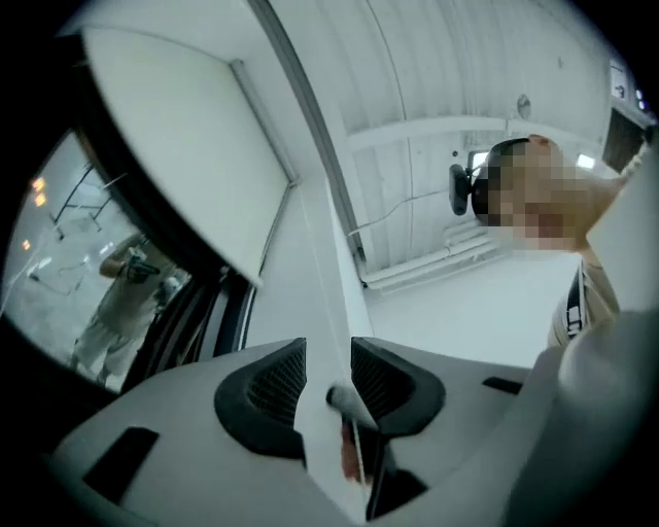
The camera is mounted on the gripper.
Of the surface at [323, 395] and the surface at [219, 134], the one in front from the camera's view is the surface at [323, 395].
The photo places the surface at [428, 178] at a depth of 1.20 m.
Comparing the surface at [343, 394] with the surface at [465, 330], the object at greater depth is the surface at [465, 330].
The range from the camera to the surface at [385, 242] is 1.77 m.
